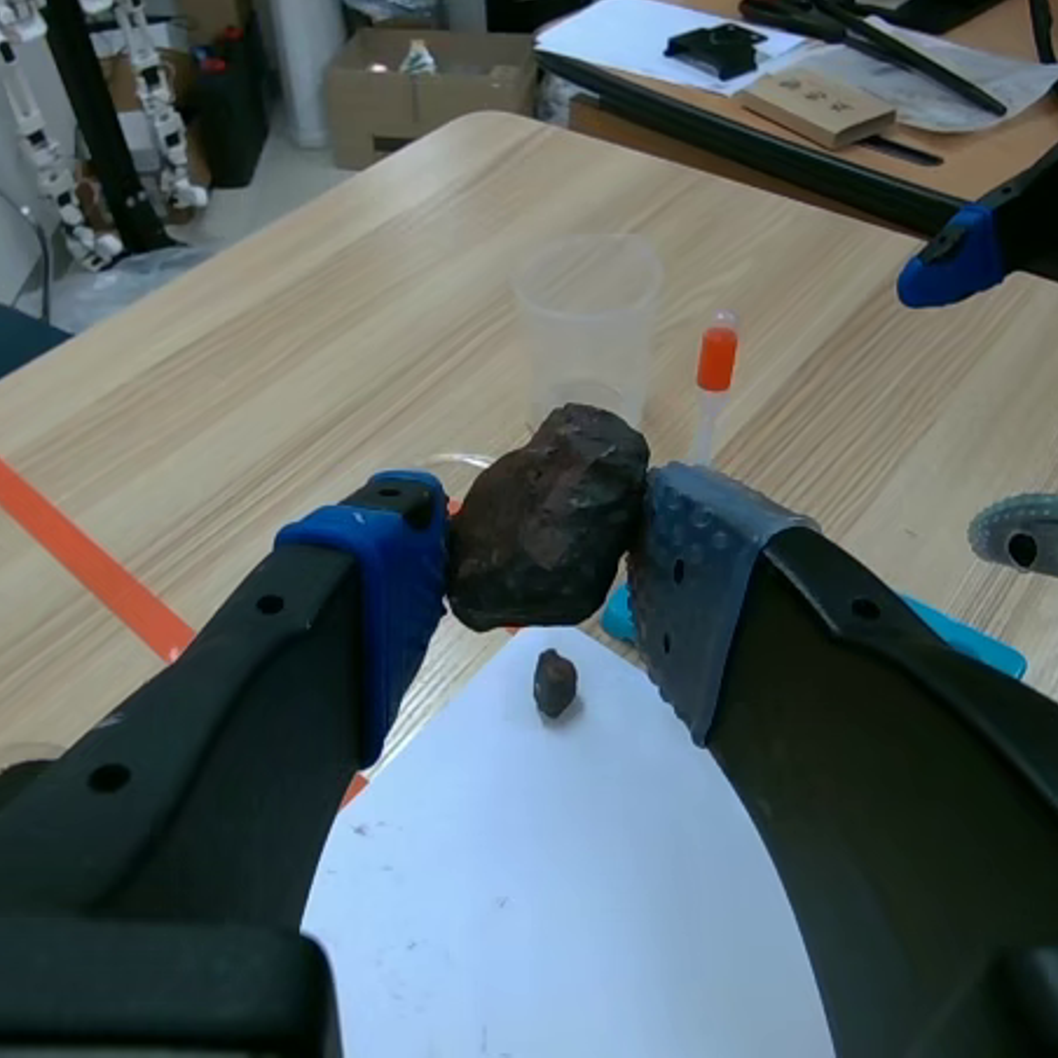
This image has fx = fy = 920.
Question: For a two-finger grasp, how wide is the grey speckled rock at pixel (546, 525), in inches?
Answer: about 1.0 inches

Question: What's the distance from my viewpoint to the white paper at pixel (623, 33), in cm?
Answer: about 88.5 centimetres

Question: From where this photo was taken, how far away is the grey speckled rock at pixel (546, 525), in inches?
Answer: about 5.6 inches

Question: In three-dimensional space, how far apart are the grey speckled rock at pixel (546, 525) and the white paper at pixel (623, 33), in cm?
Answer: about 88.8 centimetres

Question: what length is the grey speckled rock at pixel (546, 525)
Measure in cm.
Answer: about 4.0 centimetres

